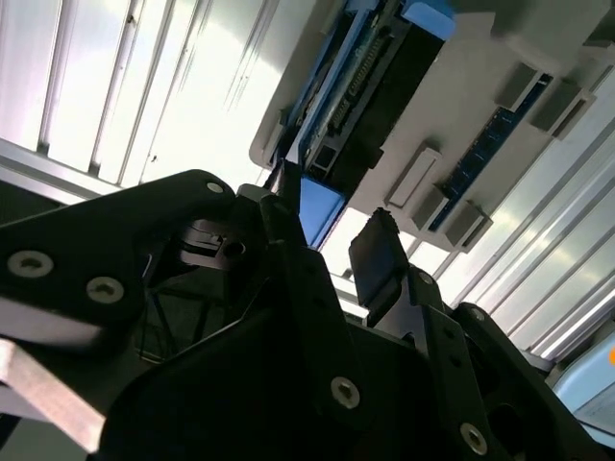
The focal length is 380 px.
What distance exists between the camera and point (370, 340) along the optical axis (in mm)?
88

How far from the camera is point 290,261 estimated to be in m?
0.088

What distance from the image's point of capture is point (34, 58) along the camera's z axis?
0.869 feet

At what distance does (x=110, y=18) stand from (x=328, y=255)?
0.247 m

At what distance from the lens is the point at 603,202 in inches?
13.22

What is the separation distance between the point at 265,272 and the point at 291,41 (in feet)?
0.731

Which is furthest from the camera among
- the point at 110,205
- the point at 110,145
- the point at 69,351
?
the point at 110,145

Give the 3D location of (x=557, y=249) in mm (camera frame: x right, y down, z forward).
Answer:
(240, 19, 359)

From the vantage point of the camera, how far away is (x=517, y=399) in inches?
3.59

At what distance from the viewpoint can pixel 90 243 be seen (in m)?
0.070

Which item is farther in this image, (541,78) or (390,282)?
(541,78)

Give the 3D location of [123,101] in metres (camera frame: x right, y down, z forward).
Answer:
(-0.136, -0.095, 0.282)

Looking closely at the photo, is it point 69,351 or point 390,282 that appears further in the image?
point 390,282

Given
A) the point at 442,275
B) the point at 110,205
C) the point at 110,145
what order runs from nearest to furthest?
1. the point at 110,205
2. the point at 110,145
3. the point at 442,275

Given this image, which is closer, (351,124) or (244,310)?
(244,310)

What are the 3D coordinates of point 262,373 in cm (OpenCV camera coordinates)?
(-0.8, 2.7, 7.0)

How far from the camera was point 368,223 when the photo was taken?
0.505 ft

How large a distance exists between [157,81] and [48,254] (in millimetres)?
248

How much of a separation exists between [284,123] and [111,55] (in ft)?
0.428

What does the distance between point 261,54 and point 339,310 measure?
0.239m

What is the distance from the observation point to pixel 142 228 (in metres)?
0.080

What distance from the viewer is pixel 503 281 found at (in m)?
0.376

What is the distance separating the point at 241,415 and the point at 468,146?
291mm
